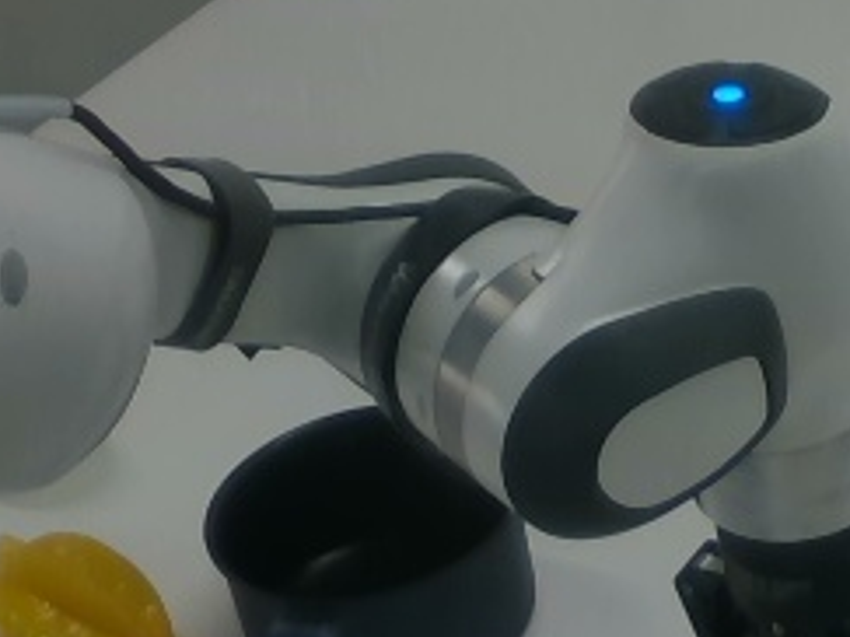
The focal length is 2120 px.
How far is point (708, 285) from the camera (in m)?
0.722
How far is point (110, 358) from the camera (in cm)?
58.5
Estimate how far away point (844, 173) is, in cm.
73.8
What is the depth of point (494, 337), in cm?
71.8
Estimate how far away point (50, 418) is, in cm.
57.7
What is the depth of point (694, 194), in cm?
71.5
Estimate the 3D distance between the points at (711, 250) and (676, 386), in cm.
4.9
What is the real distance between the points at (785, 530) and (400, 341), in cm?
16.9
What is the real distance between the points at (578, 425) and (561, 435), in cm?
0.7
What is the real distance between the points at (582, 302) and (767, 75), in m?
0.111
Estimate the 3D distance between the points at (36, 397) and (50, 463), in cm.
2.9
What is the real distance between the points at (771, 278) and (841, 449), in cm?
8.9
